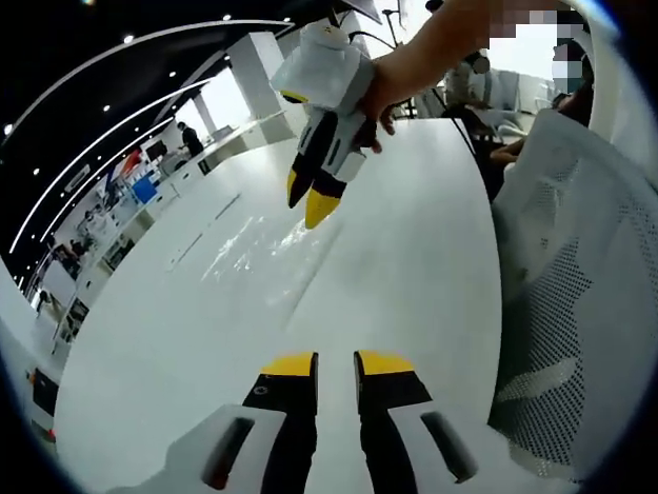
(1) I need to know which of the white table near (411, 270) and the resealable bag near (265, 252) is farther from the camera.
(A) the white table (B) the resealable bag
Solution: B
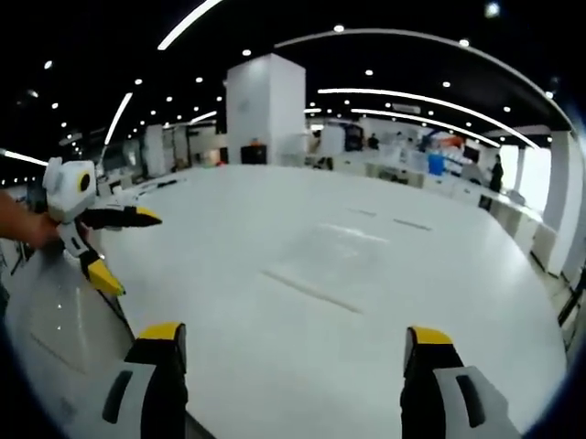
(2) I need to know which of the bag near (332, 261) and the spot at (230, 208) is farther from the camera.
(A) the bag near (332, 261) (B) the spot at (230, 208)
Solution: B
